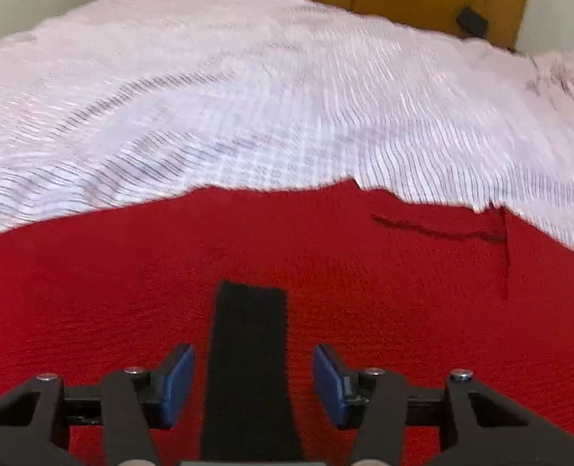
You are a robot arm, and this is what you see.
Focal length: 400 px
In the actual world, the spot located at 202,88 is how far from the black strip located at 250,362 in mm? approx 367 millimetres
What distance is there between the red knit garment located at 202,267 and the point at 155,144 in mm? That's roughly 156 millimetres.
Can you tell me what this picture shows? A black gripper with two fingers is in front of a red piece of fabric with a dark patch, laid out on a pale, finely patterned cloth.
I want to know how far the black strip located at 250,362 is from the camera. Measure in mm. Roughly 169 millimetres from the viewpoint.
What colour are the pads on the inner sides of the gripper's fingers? Blue
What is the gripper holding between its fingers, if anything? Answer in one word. Nothing
